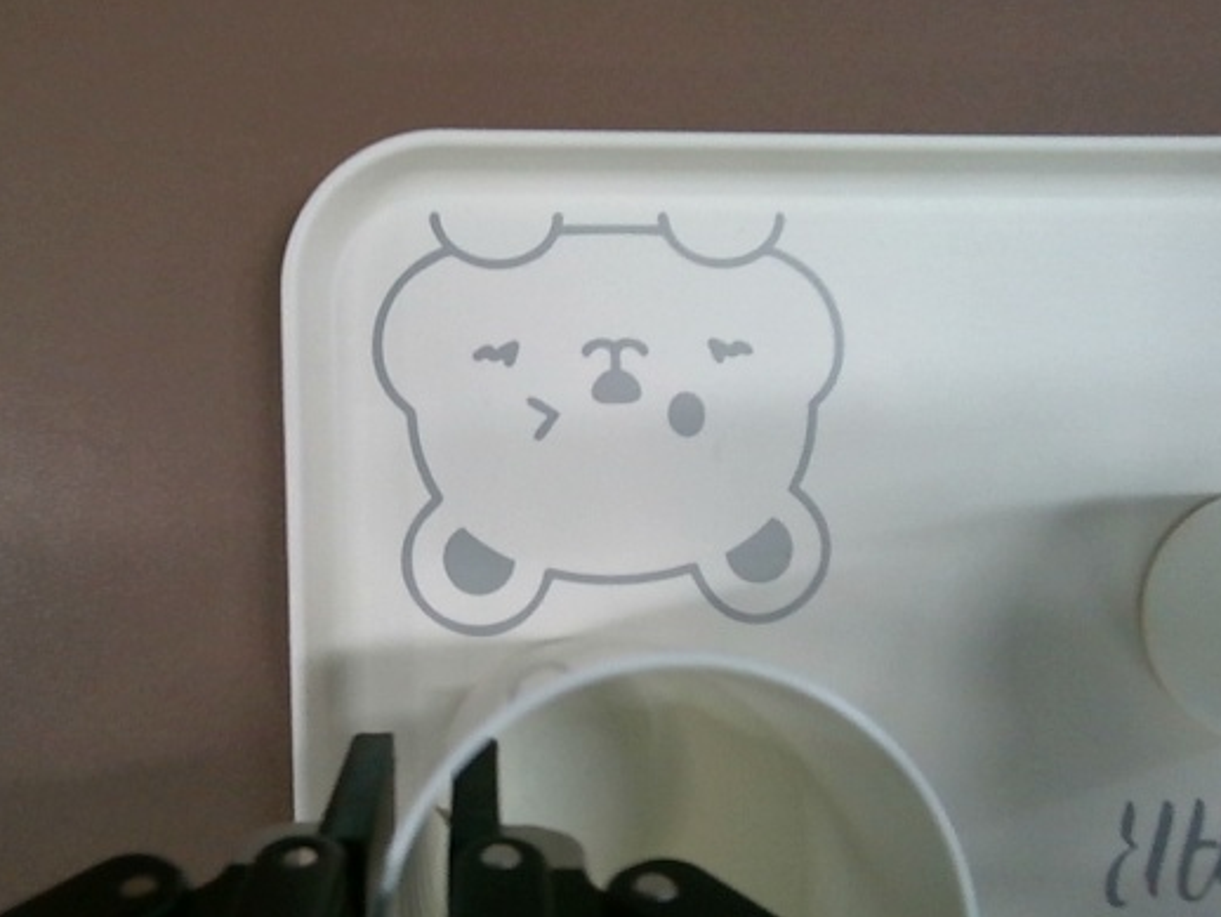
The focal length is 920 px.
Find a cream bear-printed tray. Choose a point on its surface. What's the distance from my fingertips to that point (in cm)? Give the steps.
Where the fingertips would meet: at (419, 822), depth ≈ 16.4 cm
Cream bear-printed tray: at (854, 413), depth ≈ 20.2 cm
Ahead = object depth − fingertip depth = 20.2 − 16.4 = 3.8 cm
Right of the fingertips ≈ 9.4 cm
Down from the fingertips ≈ -7.6 cm
Total distance = √(ahead² + right² + down²) = √(3.8² + 9.4² + (-7.6)²) = 12.7 cm
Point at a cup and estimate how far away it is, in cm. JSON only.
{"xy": [717, 762], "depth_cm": 18.9}
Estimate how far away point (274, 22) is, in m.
0.198
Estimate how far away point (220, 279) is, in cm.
19.5
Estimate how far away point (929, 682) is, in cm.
20.3
